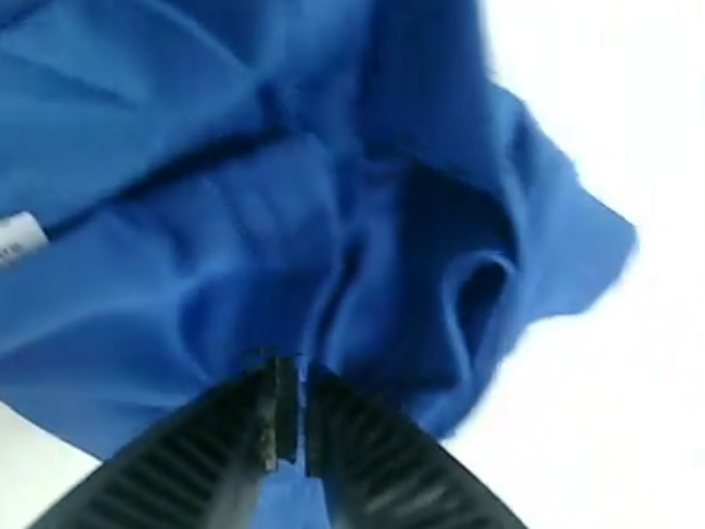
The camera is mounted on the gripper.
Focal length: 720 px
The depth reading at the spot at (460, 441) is 0.185 metres.
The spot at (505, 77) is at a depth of 0.163 metres.
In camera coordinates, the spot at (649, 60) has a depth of 0.163 metres.
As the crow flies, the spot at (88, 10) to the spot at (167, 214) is 0.039 metres.
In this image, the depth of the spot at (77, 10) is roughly 0.131 metres.
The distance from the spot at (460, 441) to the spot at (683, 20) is 0.111 metres.
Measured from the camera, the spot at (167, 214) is 0.142 metres away.
